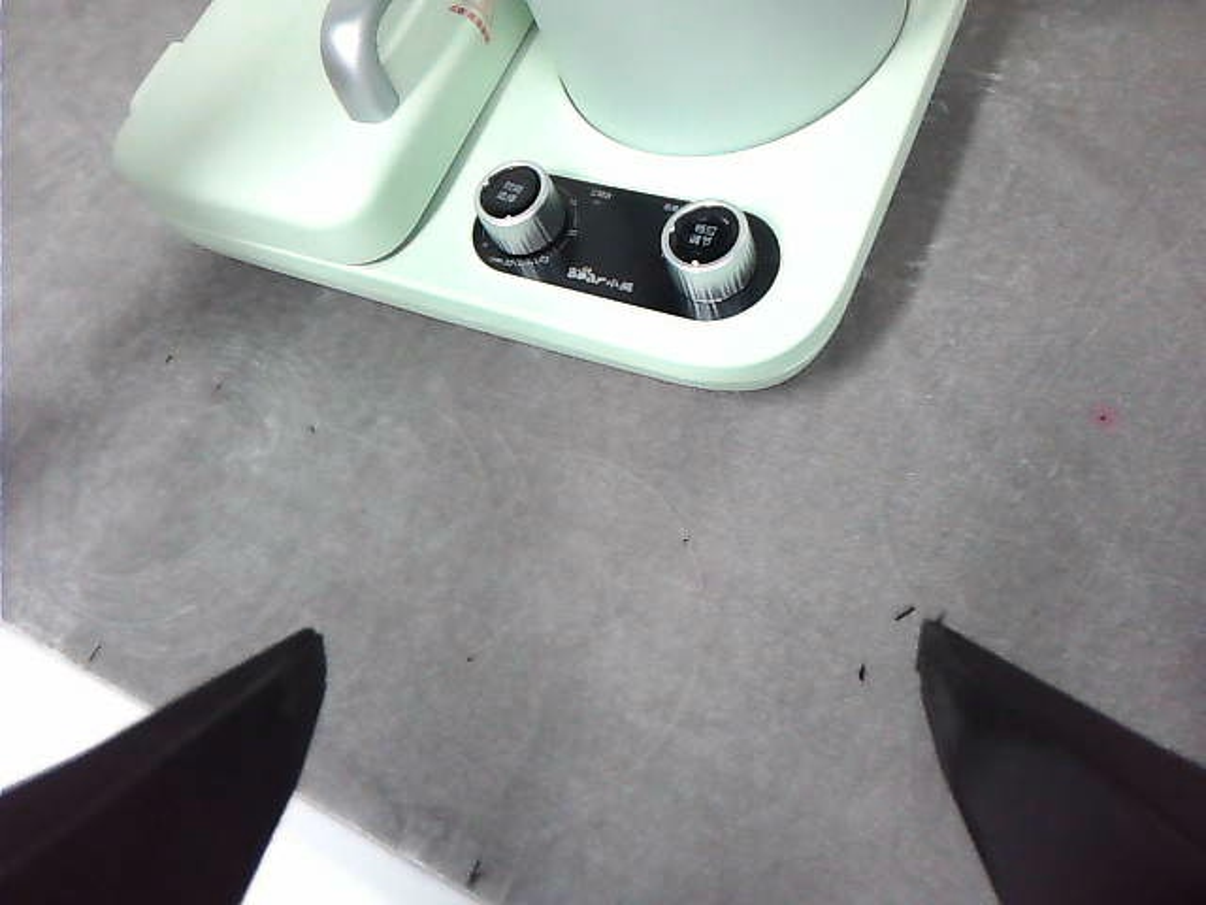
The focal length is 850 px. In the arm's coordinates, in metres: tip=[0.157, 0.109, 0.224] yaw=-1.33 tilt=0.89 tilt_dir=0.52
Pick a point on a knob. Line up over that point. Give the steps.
Knob: pixel (521, 206)
Spot straight below the gripper: (805, 793)
Offset right in the image ~ -0.082 m
Offset up in the image ~ 0.213 m
Image right, in the arm's axes = (cos(yaw), sin(yaw)) = (cos(-1.33), sin(-1.33)) = (0.238, -0.971)
Image up, in the arm's axes = (-sin(yaw), cos(yaw)) = (0.971, 0.238)
Move = offset right * image right + offset up * image up = -0.082 * (0.238, -0.971) + 0.213 * (0.971, 0.238) = (0.187, 0.130) m
Target = tip + move = (0.157, 0.109) + (0.187, 0.130) = (0.344, 0.239) m
Distance to move = sqrt(0.187**2 + 0.130**2) = 0.228 m
Lined up before moving (within 0.02 m)? 0.228 >= 0.02, so no
